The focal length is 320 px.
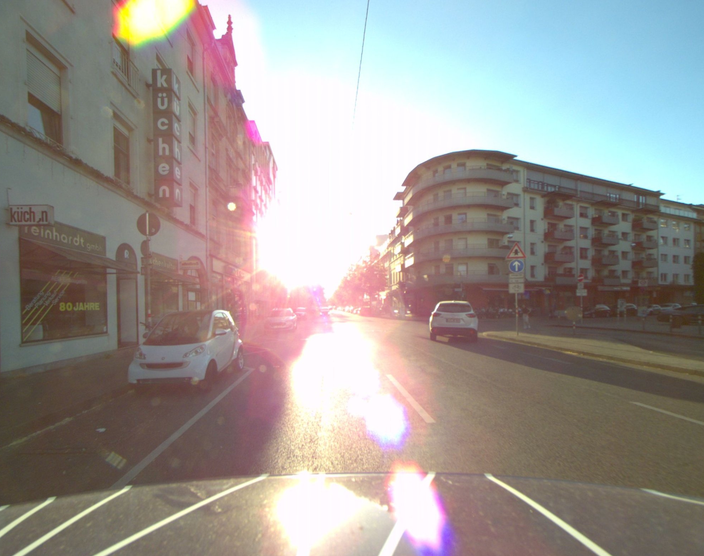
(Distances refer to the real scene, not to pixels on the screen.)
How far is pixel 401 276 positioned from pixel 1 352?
52921mm

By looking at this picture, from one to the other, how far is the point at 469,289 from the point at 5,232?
37.5 m

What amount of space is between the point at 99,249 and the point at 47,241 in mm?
1686

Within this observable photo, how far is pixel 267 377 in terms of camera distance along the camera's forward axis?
7383 millimetres

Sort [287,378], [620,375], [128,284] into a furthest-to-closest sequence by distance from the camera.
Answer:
[128,284] → [620,375] → [287,378]

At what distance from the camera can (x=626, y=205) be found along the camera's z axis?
2025 inches

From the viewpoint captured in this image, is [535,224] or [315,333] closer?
[315,333]

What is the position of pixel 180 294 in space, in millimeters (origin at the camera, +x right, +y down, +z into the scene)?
(-7665, 744, 13685)

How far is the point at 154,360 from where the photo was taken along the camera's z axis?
539 cm

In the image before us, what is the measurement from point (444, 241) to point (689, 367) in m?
31.2

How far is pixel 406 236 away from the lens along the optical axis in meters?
51.1

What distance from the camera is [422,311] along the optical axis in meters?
42.8

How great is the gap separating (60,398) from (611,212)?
209 feet

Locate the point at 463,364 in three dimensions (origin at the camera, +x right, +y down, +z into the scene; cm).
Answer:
(292, 235, 878)

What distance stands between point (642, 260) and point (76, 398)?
66.2 meters

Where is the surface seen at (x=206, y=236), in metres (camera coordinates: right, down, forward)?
(-7.99, -2.21, 17.23)

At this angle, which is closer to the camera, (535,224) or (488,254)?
(488,254)

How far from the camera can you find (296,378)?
7.26 meters

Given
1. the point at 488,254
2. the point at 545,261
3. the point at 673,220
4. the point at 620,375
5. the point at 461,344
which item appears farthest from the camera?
the point at 673,220

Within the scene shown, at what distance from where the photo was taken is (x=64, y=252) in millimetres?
7466

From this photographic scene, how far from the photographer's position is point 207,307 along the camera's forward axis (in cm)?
1673

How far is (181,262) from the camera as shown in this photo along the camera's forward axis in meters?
14.0

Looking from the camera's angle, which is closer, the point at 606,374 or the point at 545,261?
the point at 606,374
